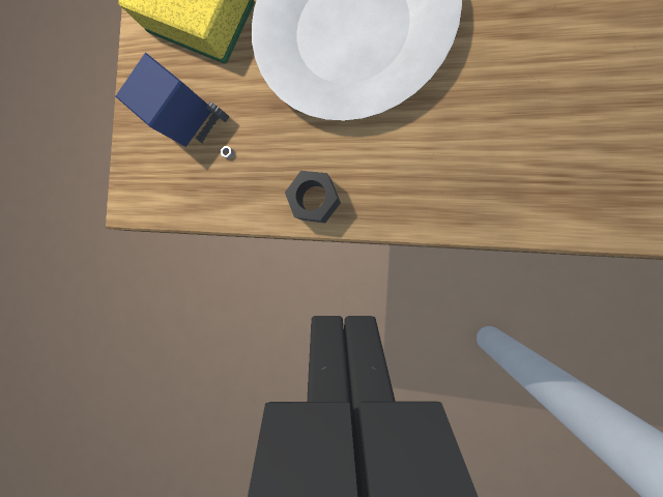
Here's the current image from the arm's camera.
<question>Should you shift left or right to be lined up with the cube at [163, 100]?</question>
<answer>left</answer>
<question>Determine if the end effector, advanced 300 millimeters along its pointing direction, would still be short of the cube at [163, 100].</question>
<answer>No.</answer>
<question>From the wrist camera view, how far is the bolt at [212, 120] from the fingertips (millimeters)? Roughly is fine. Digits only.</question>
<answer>231</answer>
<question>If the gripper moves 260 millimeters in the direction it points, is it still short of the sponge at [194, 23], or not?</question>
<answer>No.</answer>
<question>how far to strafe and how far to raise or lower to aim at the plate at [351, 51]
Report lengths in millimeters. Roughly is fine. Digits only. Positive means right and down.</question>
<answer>(+18, -120)</answer>
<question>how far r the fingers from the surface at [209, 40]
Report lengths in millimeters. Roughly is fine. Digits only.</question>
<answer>265</answer>
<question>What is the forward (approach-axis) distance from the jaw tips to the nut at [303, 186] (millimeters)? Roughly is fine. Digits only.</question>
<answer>145</answer>
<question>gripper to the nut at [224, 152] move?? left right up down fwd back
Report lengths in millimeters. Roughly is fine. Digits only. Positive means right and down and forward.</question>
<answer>(-100, -40, +187)</answer>
